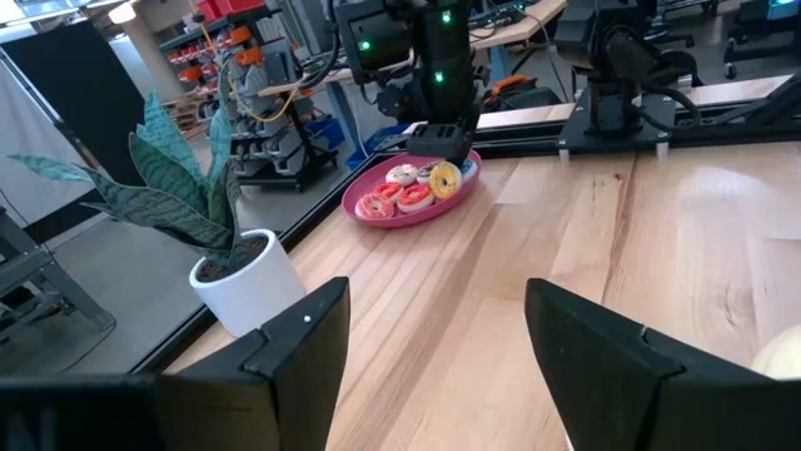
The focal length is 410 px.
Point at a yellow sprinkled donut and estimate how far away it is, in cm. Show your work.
Location: (446, 174)
Edge pixels: (430, 189), (459, 170)
Span in the image = sqrt((459 - 430)^2 + (189 - 170)^2) = 35 px
True span ≈ 4.3 cm
Distance from the camera = focal length * true span / span in the image = 410 * 4.3 / 35 = 50.4 cm
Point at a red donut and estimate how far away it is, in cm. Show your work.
Location: (373, 206)
Edge pixels: (356, 206), (393, 206)
Span in the image = 393 - 356 = 37 px
True span ≈ 4.8 cm
Distance from the camera = focal length * true span / span in the image = 410 * 4.8 / 37 = 53.2 cm
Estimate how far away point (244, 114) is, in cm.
314.1
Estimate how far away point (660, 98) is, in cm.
52.6
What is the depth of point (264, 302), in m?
0.412
